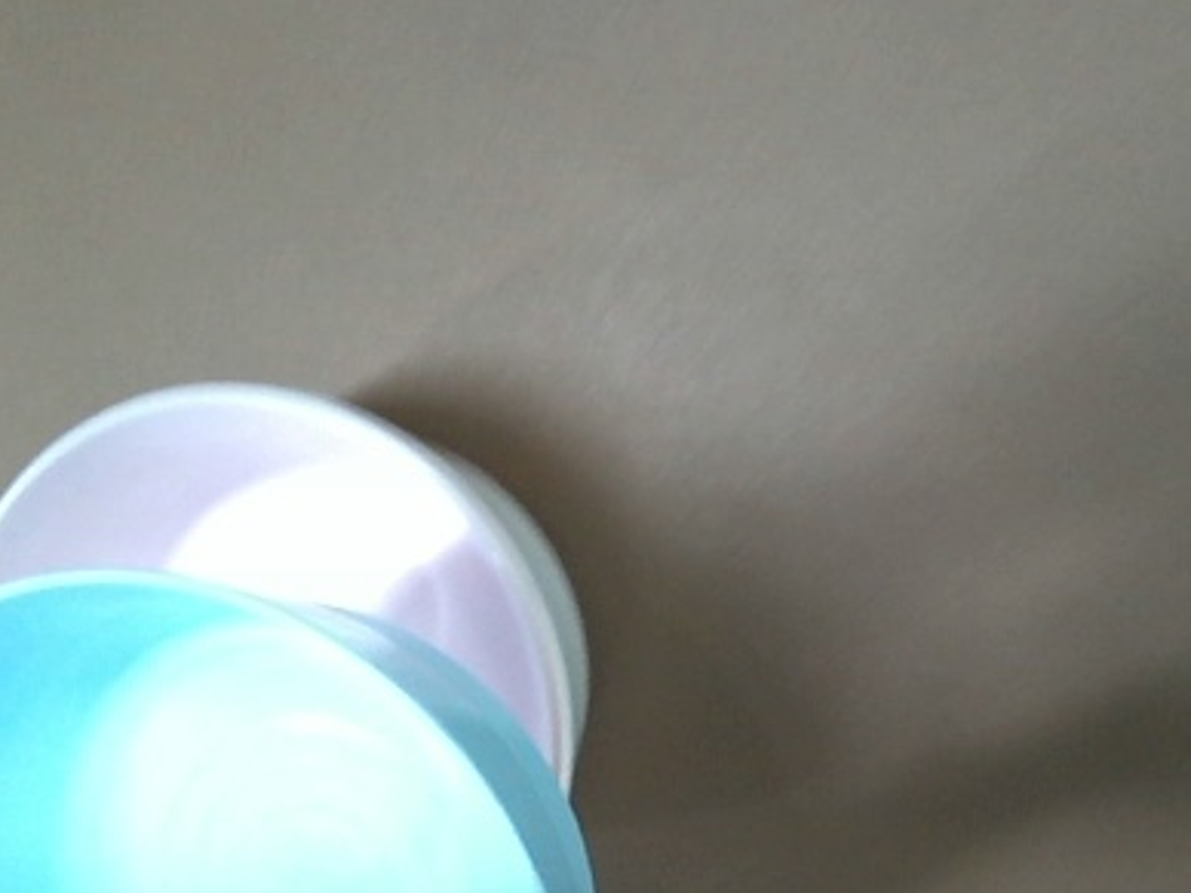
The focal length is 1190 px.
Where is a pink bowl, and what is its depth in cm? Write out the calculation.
Location: (287, 517)
Endpoints: (29, 465), (585, 639)
Apparent size = √((585 − 29)² + (639 − 465)²) = 583 px
Physical size ≈ 11.3 cm
Depth = focal length × physical size / apparent size = 1190 × 11.3 / 583 = 23.1 cm
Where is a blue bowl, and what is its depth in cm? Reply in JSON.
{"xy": [136, 885], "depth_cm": 19.0}
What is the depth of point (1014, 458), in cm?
22.6
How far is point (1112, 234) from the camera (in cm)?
21.6
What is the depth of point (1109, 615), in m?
0.226
